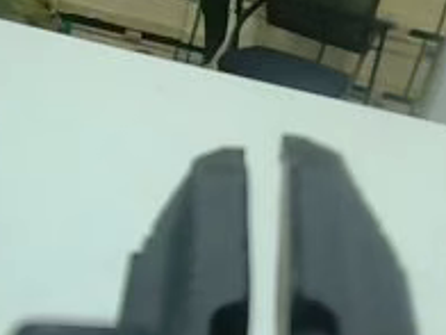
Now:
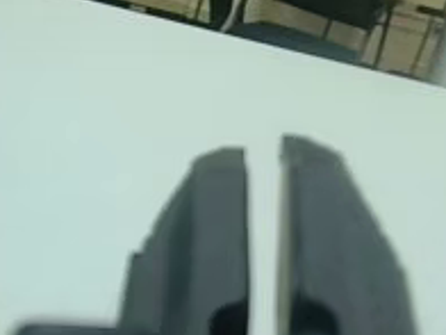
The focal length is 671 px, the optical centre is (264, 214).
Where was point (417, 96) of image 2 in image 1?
[406, 131]
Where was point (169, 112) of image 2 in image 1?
[159, 156]
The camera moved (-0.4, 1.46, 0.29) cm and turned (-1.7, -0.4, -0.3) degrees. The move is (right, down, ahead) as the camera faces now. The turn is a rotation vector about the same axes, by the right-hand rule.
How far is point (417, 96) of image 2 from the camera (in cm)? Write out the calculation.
Same point in image 1: (406, 131)
Lens distortion: small
Corrected for the turn = (406, 131) rotated by (1.7, 0.4, 0.3) degrees = (412, 111)
Shift in y = 111 − 96 = 15 px
Pixels from centre = 111 − 214 = -103 px
Depth = (focal length × move down − pixels from centre × move ahead) / shift = (671 × 1.46 − (-103) × 0.29) / 15 = (979.66 − (-29.87)) / 15 = 1009.53 / 15 = 67.3 cm
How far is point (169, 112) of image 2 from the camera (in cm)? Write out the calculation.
Same point in image 1: (159, 156)
Lens distortion: small
Corrected for the turn = (159, 156) rotated by (1.7, 0.4, 0.3) degrees = (164, 135)
Shift in y = 135 − 112 = 23 px
Pixels from centre = 135 − 214 = -79 px
Depth = (focal length × move down − pixels from centre × move ahead) / shift = (671 × 1.46 − (-79) × 0.29) / 23 = (979.66 − (-22.91)) / 23 = 1002.57 / 23 = 43.6 cm
